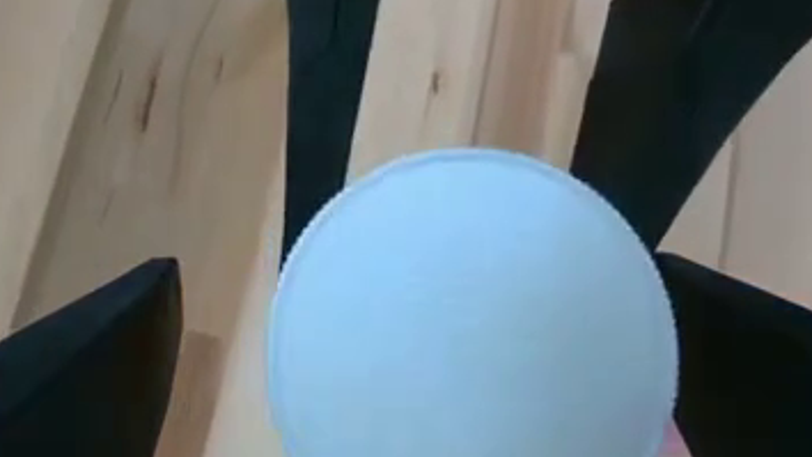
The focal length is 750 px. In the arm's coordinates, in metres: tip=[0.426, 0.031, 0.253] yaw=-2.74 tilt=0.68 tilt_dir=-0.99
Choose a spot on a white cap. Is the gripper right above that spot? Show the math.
White cap: pixel (475, 352)
Where the gripper would land: (408, 290)
Offset right in the picture: about 0.008 m
Offset up in the picture: about -0.011 m
Picture right, in the arm's axes = (cos(yaw), sin(yaw)) = (cos(-2.74), sin(-2.74)) = (-0.920, -0.391)
Picture up, in the arm's axes = (-sin(yaw), cos(yaw)) = (0.391, -0.920)
Move = offset right * picture right + offset up * picture up = 0.008 * (-0.920, -0.391) + (-0.011) * (0.391, -0.920) = (-0.012, 0.007) m
Target = tip + move = (0.426, 0.031) + (-0.012, 0.007) = (0.414, 0.038) m
Distance to move = sqrt((-0.012)^2 + 0.007^2) = 0.014 m
Lined up (within 0.02 m)? 0.014 < 0.02, so yes
